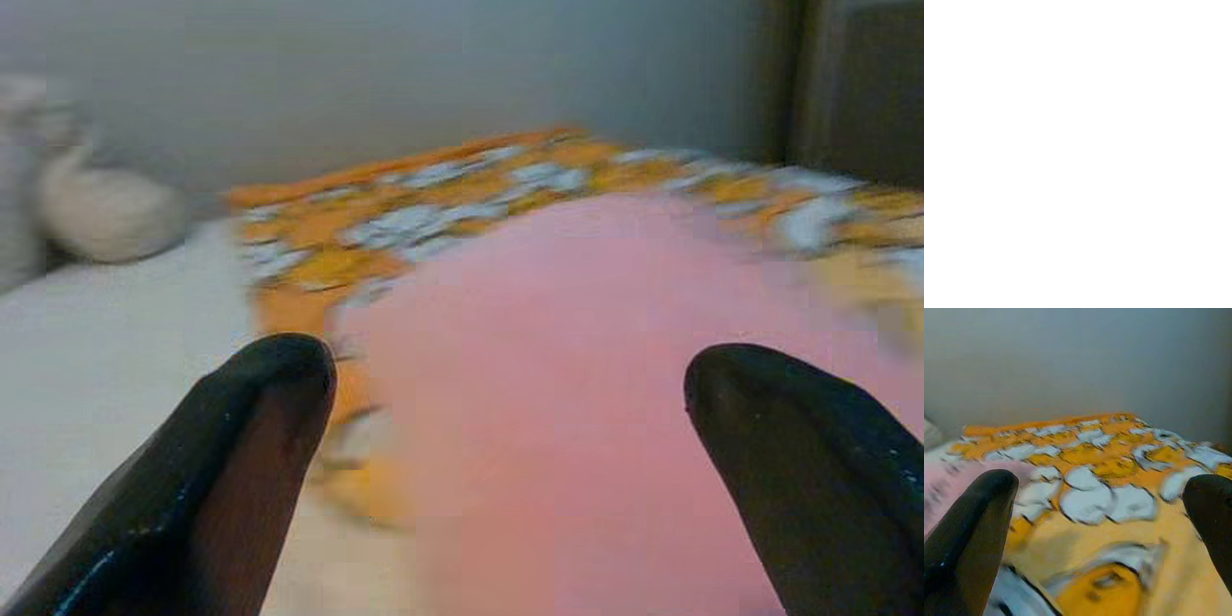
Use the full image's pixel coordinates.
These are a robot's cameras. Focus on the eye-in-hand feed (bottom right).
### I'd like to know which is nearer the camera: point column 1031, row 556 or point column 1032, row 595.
point column 1032, row 595

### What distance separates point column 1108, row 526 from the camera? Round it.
roughly 43 cm

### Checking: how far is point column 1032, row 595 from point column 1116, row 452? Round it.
roughly 56 cm

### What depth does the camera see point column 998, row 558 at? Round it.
roughly 9 cm

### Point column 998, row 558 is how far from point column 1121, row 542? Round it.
roughly 32 cm

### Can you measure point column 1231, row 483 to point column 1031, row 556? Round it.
roughly 35 cm

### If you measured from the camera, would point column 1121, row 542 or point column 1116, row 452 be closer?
point column 1121, row 542

